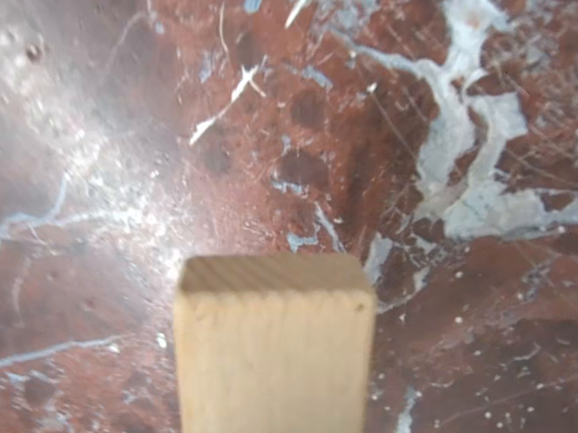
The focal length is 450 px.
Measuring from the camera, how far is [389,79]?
0.406 feet

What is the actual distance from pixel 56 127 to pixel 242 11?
0.062 metres

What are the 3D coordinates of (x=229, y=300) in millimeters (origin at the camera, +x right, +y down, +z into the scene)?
(-9, 11, 63)

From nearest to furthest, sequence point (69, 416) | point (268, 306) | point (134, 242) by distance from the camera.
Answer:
point (268, 306) < point (134, 242) < point (69, 416)

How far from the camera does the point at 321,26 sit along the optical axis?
0.393ft

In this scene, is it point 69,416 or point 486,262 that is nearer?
point 486,262

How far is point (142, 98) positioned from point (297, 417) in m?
0.093

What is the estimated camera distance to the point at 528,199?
133 mm

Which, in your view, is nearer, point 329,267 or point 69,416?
point 329,267

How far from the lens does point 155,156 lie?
0.431 feet

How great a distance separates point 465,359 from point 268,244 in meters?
0.074

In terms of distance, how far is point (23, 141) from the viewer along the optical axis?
0.131 metres

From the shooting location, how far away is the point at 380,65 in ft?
0.402

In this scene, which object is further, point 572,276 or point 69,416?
point 69,416

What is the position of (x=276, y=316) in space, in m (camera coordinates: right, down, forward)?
(-0.002, 0.013, 0.064)

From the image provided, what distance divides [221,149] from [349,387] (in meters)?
0.080

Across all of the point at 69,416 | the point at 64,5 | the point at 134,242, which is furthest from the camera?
the point at 69,416

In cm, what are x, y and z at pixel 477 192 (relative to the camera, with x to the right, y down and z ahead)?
(5.3, -0.6, 13.2)

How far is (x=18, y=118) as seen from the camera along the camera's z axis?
5.08 inches

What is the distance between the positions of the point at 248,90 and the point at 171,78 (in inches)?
0.83

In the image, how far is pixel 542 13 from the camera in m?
0.118

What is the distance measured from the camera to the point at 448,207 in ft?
0.439

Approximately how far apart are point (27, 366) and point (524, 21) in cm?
18.4
